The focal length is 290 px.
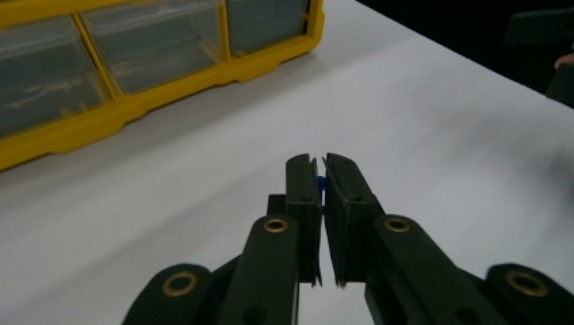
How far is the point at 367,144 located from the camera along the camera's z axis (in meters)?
0.30

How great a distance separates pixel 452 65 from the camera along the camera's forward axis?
1.317 ft

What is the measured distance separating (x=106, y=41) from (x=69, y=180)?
119 millimetres

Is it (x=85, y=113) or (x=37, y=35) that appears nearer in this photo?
(x=37, y=35)

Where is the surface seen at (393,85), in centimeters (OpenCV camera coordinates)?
(13.1, -9.5, 36.3)

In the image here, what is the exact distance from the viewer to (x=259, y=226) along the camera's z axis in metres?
0.07

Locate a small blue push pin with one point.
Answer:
[321, 183]

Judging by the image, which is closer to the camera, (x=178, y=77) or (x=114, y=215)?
(x=114, y=215)

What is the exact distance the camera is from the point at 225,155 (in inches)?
10.79

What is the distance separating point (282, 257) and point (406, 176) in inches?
9.49

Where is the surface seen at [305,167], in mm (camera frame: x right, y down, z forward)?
(6, 1, 98)

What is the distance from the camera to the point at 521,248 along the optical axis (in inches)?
9.27

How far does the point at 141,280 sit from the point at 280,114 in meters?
0.20

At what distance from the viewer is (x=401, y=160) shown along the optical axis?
0.29 metres

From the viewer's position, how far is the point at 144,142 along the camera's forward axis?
0.904 feet

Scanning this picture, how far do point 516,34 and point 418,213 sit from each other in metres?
0.17

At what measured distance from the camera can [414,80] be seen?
0.37 m
